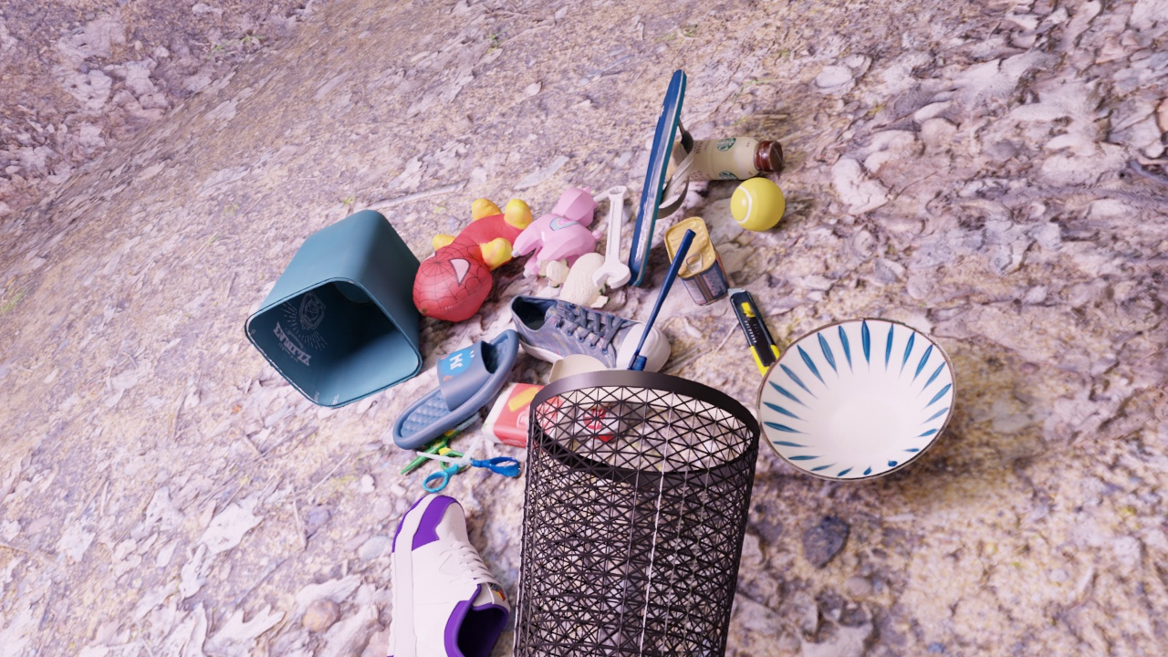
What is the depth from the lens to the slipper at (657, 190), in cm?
107.4
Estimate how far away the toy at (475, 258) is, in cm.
121.2
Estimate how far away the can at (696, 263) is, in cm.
101.9
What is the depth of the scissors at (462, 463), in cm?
97.9
